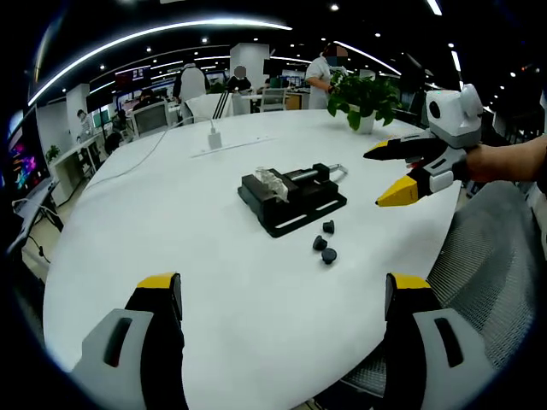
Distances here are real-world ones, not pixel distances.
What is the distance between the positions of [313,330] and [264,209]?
15.8 cm

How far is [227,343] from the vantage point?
12.2 cm

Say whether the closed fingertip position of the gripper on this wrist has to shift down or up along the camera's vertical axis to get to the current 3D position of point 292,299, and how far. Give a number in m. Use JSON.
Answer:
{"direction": "down", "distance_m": 0.042}

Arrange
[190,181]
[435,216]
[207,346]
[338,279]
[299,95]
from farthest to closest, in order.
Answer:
[299,95] > [190,181] > [435,216] > [338,279] > [207,346]

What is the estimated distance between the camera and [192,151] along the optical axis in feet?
1.702

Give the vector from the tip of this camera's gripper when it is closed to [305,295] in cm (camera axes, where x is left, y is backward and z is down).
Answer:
(-2.3, -5.2, 4.0)

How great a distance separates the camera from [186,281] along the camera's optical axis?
0.569 ft

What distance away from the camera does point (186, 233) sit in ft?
0.773

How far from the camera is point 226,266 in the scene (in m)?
0.195

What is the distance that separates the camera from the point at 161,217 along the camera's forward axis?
0.262 metres

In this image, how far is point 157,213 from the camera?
27.0cm

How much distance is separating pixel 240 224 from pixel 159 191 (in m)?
0.219

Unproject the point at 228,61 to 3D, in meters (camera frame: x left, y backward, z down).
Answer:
(1.735, -4.669, -4.743)

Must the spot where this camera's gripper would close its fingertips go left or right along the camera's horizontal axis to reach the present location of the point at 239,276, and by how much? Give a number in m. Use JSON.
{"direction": "left", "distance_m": 0.048}

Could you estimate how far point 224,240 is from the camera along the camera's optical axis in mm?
230

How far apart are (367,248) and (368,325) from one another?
107 mm

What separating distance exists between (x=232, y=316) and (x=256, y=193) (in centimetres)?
16.0

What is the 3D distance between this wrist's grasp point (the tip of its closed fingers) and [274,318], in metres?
0.063

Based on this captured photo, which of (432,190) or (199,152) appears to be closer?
(432,190)

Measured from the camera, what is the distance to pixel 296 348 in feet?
0.397

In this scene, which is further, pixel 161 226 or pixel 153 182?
pixel 153 182

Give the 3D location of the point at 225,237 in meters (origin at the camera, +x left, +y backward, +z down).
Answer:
(0.073, -0.233, 0.051)

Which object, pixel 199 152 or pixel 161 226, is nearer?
pixel 161 226

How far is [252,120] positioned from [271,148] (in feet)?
1.644

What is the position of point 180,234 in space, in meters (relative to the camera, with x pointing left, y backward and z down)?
(0.144, -0.233, 0.050)

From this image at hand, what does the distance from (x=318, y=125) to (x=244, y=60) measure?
571.2 centimetres

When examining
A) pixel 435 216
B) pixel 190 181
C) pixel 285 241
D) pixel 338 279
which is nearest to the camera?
pixel 338 279
